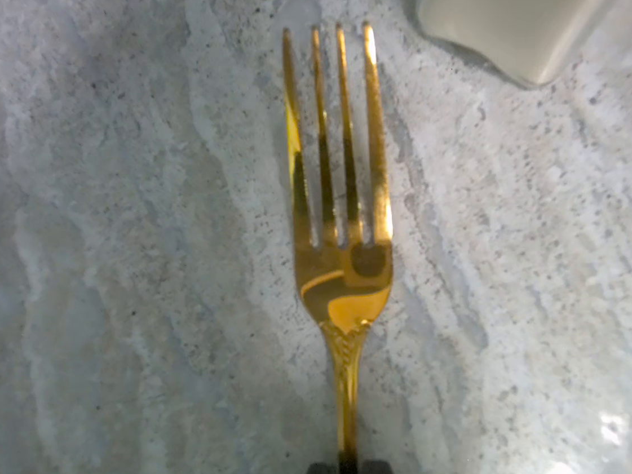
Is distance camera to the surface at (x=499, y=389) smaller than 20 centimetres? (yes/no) yes
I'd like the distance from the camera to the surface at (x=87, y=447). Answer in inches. 4.2 inches
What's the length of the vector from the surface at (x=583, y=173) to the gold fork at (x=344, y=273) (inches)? 2.8 inches
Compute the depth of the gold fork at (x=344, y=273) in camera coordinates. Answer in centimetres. 10.0 centimetres
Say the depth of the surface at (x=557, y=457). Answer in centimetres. 8.7 centimetres
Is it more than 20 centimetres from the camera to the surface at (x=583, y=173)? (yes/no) no
